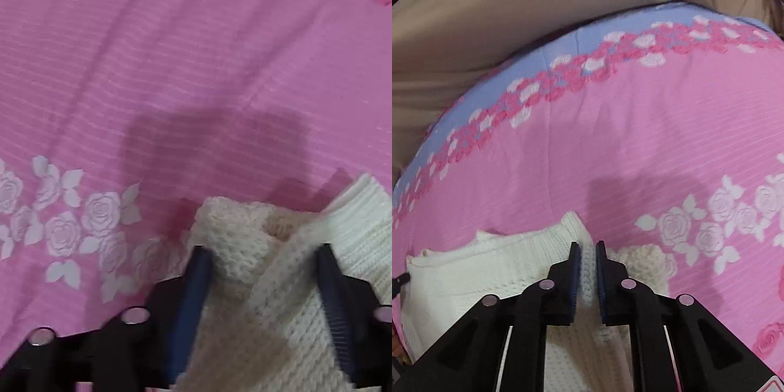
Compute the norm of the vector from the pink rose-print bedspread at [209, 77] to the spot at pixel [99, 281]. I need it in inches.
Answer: roughly 5.0 inches
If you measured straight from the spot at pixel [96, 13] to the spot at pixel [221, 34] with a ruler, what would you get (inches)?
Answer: roughly 3.7 inches
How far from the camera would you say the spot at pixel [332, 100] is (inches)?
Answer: roughly 6.6 inches
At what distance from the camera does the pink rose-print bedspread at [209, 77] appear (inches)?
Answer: roughly 7.0 inches
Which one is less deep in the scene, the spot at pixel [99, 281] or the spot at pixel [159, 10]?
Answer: the spot at pixel [99, 281]
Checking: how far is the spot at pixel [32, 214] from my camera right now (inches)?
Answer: roughly 6.8 inches
